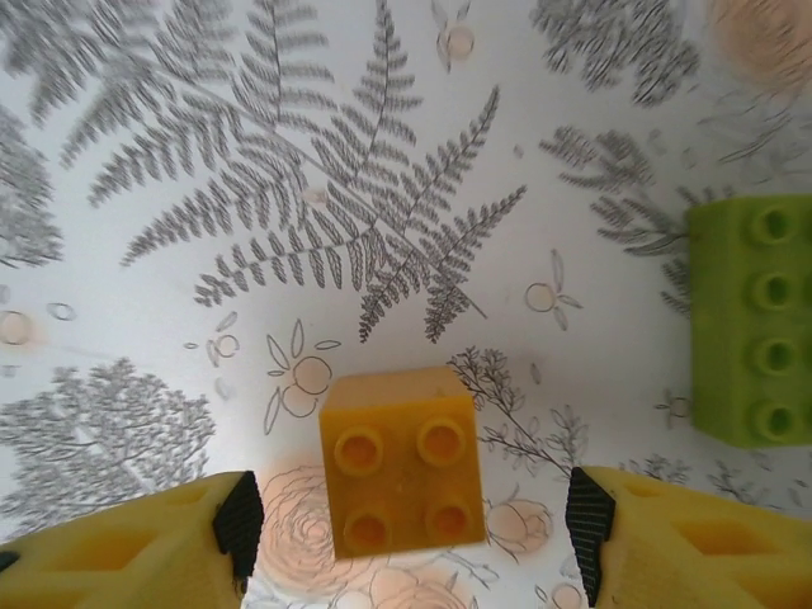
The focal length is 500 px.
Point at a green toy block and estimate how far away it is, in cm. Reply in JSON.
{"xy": [751, 241], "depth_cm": 12.1}
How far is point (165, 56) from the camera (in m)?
0.132
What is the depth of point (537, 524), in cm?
14.1
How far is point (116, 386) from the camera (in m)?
0.134
